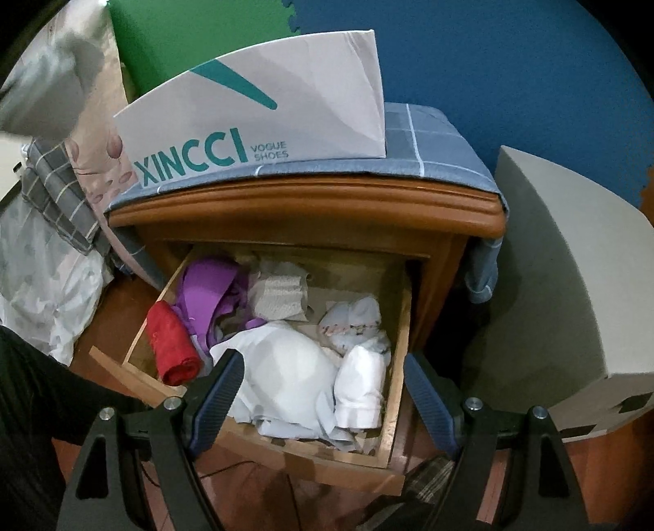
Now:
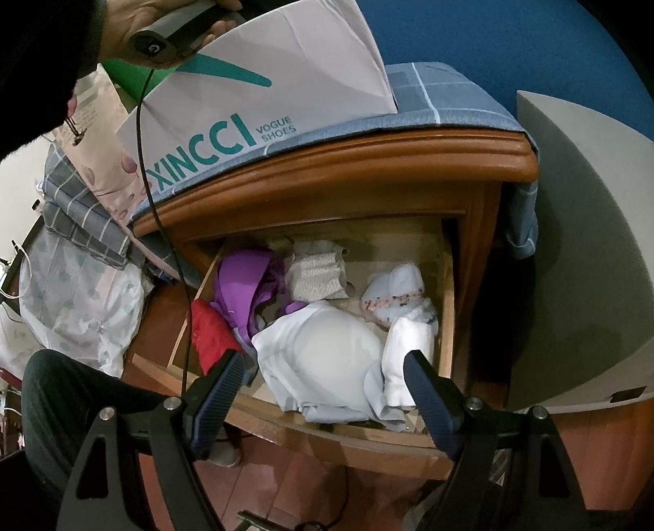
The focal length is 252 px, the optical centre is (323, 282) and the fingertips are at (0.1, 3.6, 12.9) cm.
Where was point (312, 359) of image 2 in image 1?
[268, 375]
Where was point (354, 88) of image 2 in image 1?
[352, 127]
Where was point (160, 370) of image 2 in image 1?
[117, 366]
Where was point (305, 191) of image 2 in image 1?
[285, 216]
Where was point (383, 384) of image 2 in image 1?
[334, 405]
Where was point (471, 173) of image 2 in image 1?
[443, 225]
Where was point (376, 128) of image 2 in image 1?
[365, 171]
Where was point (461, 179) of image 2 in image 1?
[432, 229]
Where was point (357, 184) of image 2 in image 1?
[336, 220]
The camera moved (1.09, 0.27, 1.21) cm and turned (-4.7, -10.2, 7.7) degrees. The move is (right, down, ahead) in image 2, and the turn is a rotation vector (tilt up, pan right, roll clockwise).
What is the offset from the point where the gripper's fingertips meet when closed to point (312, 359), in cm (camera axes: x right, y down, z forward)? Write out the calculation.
In image 1: (268, 375)
Lens distortion: too large to triangulate
Depth by eye ≈ 25.4 cm
Right of the camera ≈ -1.2 cm
Down from the camera ≈ 8.1 cm
From the fingertips = (right, down, depth) − fingertips = (-1.2, 8.1, 25.4) − (0.1, 3.6, 12.9) = (-1.3, 4.5, 12.5) cm
Between the fingers? no
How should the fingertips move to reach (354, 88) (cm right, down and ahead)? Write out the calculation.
In image 1: (352, 127)
Lens distortion: too large to triangulate
Depth by eye ≈ 14.1 cm
Right of the camera ≈ 2.3 cm
Down from the camera ≈ -14.0 cm
From the fingertips = (right, down, depth) − fingertips = (2.3, -14.0, 14.1) − (0.1, 3.6, 12.9) = (2.2, -17.6, 1.2) cm
Between the fingers? no
